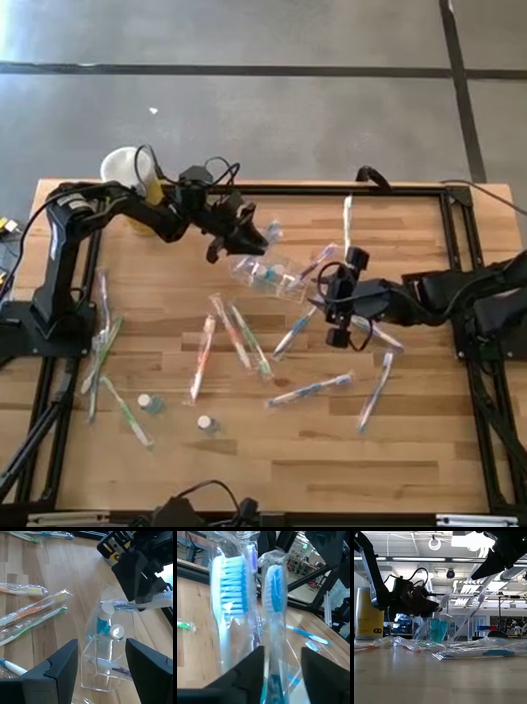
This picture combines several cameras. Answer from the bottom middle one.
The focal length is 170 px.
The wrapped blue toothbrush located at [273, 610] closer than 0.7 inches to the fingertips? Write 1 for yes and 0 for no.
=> 0
